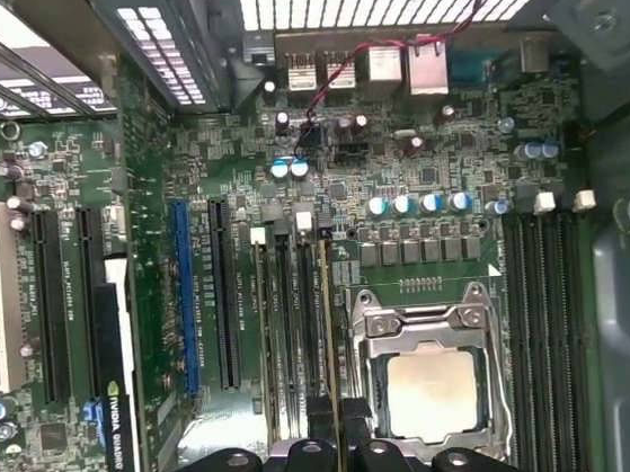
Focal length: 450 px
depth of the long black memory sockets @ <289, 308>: 21.7 centimeters
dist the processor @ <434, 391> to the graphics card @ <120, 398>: 14.3 centimeters
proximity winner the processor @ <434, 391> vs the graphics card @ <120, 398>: the graphics card
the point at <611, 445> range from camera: 22.3 centimeters
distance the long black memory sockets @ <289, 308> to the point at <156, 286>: 7.1 centimeters
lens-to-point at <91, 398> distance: 20.5 centimeters
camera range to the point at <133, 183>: 15.0 centimeters
